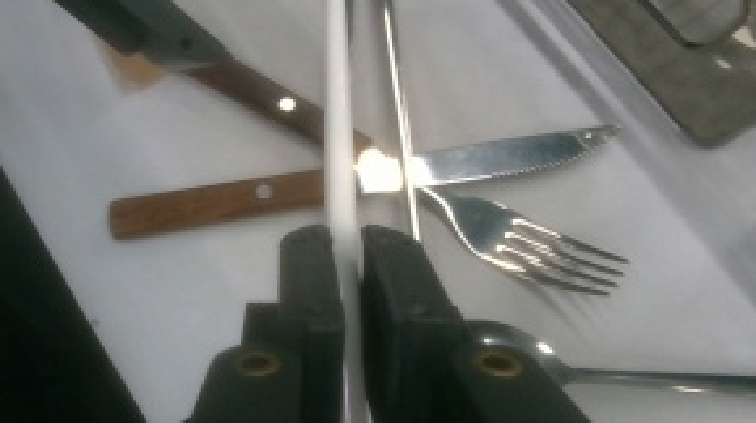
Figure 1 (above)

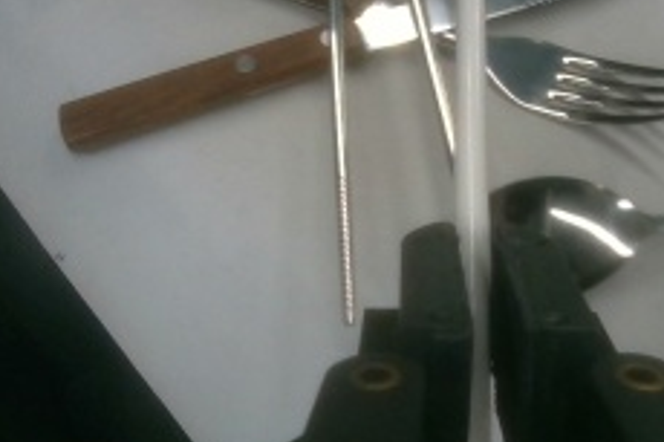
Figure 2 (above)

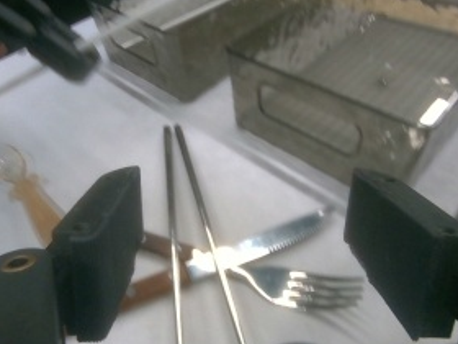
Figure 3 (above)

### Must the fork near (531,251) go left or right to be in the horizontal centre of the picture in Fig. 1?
left

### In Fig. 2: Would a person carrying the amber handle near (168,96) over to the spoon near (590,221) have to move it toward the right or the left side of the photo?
right

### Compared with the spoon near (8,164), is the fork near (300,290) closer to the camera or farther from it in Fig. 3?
closer

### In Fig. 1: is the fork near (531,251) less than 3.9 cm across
yes

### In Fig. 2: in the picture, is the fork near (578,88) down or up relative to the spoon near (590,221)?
up

